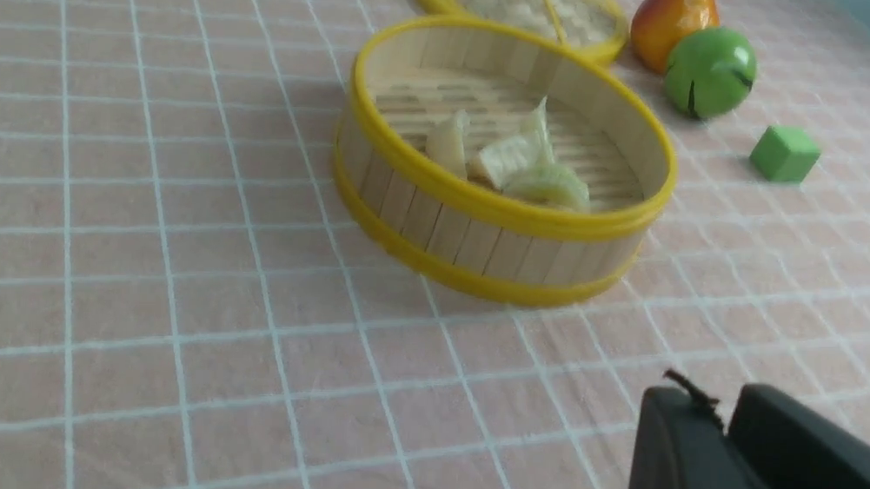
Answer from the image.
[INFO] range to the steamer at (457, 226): 0.431m
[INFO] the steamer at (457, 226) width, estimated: 0.196m
